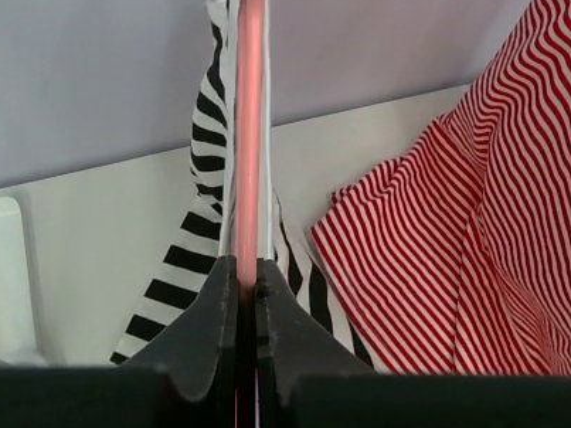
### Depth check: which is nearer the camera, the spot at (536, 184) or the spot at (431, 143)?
Should be the spot at (536, 184).

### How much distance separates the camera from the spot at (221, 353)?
The camera is 8.4 cm from the spot at (221, 353).

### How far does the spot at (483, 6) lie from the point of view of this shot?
52.3 cm from the camera.

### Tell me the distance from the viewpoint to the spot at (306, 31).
It's 47.9 cm away.

